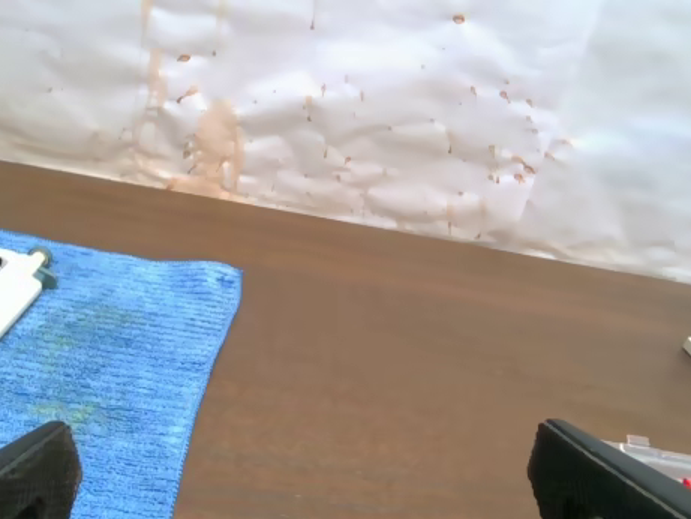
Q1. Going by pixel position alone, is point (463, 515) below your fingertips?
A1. yes

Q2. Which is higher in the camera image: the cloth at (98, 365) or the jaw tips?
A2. the cloth at (98, 365)

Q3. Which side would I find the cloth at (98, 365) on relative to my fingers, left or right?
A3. left

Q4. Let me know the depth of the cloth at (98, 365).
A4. 33.0 cm

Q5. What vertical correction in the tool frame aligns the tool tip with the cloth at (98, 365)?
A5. down: 13.0 cm

